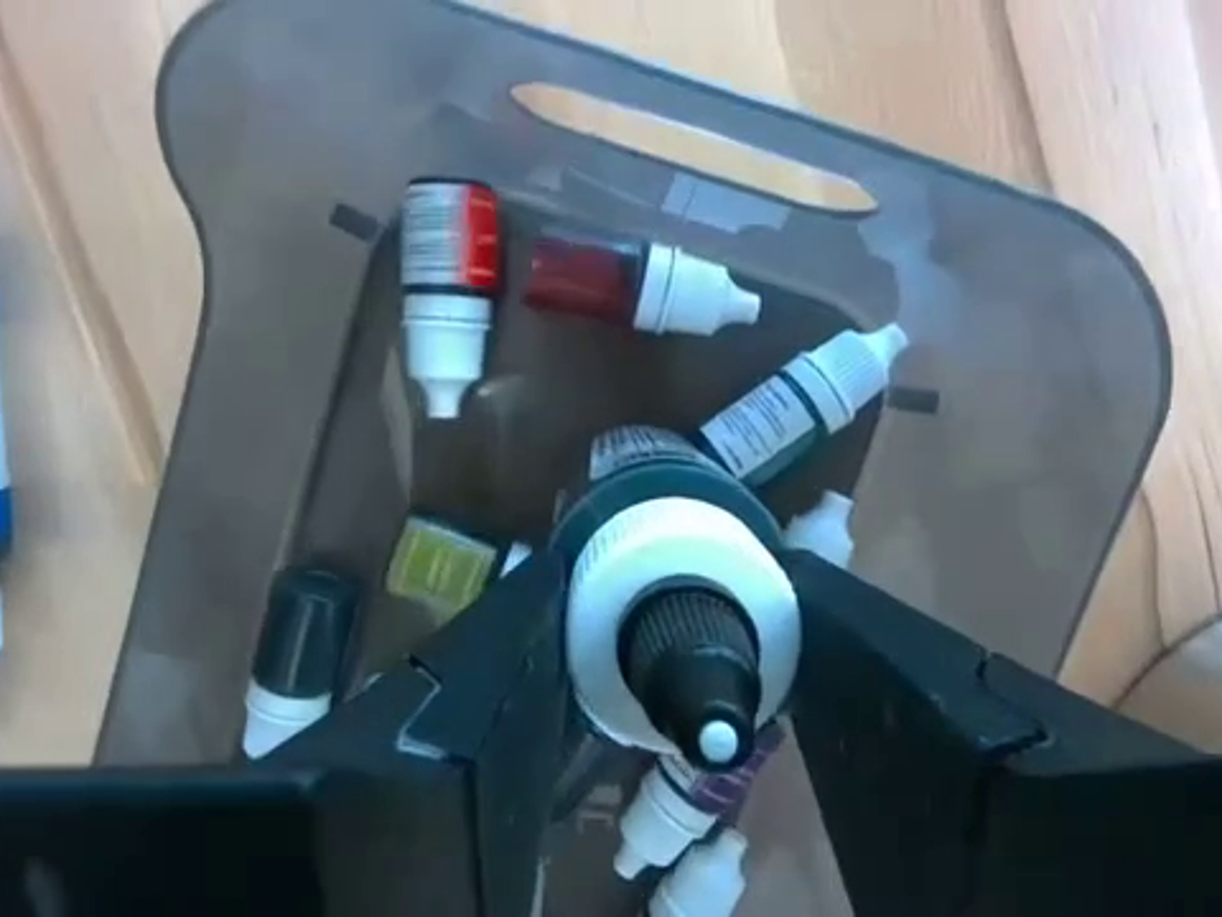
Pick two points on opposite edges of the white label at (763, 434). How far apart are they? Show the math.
Physical size: about 1.3 cm
Edge pixels: (741, 400), (777, 455)
Size in pixels = sqrt((777 - 741)^2 + (455 - 400)^2) = 66 px
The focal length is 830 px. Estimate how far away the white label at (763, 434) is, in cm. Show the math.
Depth = focal length * physical size / size in pixels = 830 * 1.3 / 66 = 16.3 cm
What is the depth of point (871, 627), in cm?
8.4
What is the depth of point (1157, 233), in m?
0.19
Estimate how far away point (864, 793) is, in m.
0.08
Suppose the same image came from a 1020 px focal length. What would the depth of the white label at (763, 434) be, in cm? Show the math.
Depth = focal length * physical size / size in pixels = 1020 * 1.3 / 66 = 20.1 cm
